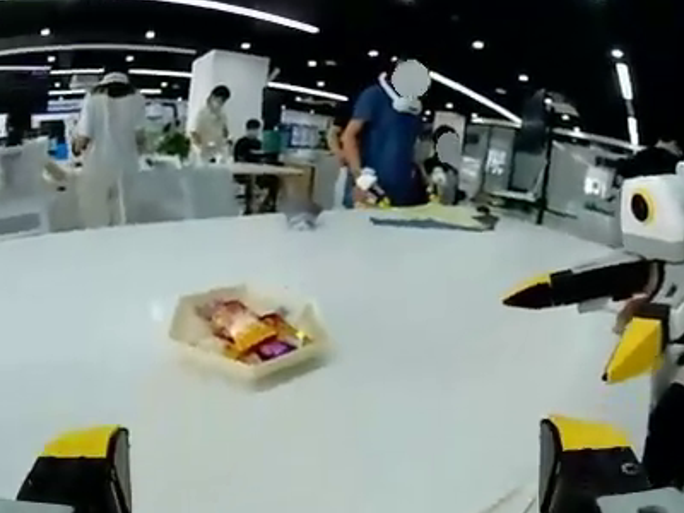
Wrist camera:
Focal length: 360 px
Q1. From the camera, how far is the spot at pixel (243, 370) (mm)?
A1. 347

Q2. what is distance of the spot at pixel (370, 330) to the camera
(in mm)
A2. 514

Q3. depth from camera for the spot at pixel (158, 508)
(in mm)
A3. 194

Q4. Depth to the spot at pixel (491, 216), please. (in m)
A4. 1.805

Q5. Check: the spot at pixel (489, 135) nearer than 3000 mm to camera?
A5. Nope

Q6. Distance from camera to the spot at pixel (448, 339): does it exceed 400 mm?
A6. Yep

